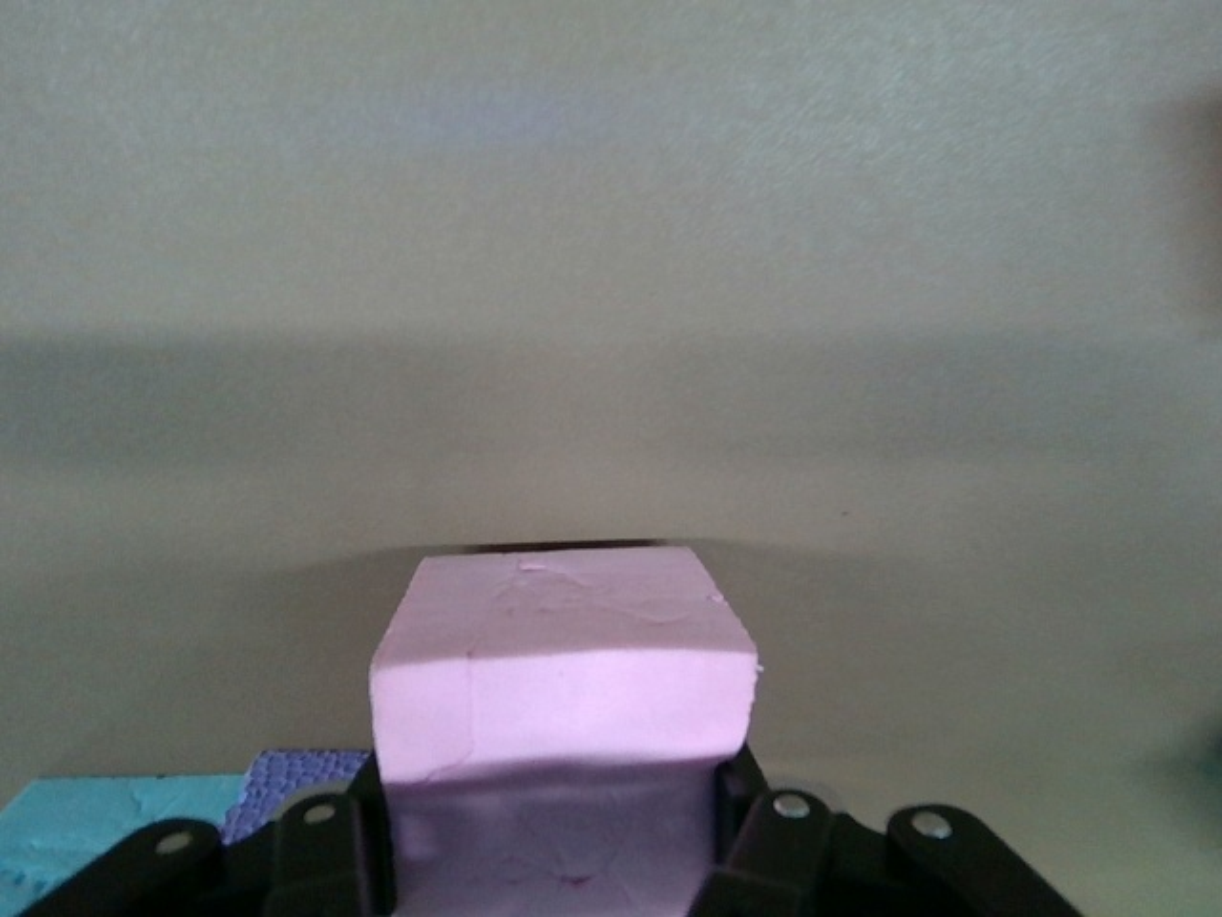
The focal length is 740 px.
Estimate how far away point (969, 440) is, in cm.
19.0
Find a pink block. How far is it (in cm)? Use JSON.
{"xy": [562, 696], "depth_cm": 10.3}
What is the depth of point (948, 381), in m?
0.185
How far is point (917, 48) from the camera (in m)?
0.162
